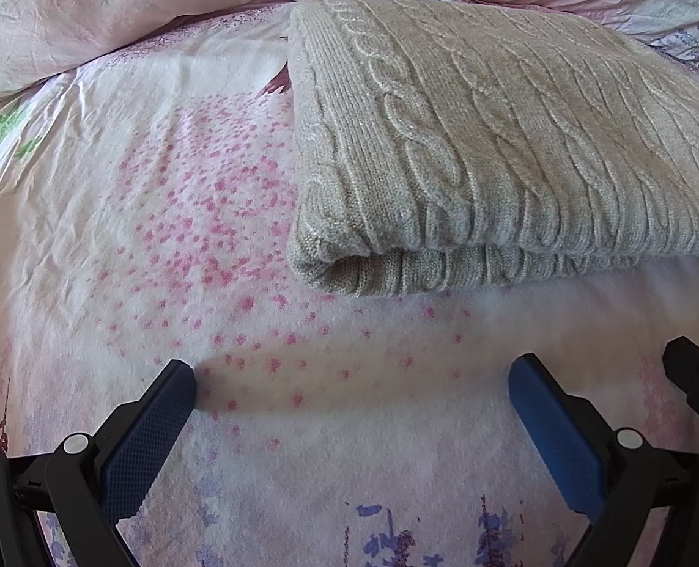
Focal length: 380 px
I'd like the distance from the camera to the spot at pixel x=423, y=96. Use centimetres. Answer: 11.4 cm
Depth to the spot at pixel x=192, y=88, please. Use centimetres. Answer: 20.0 cm
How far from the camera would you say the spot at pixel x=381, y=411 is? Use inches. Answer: 4.3 in
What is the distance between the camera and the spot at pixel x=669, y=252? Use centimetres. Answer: 10.9 cm
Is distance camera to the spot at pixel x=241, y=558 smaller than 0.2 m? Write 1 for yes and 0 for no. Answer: 1
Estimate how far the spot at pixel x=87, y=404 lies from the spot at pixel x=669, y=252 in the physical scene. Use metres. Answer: 0.228 m
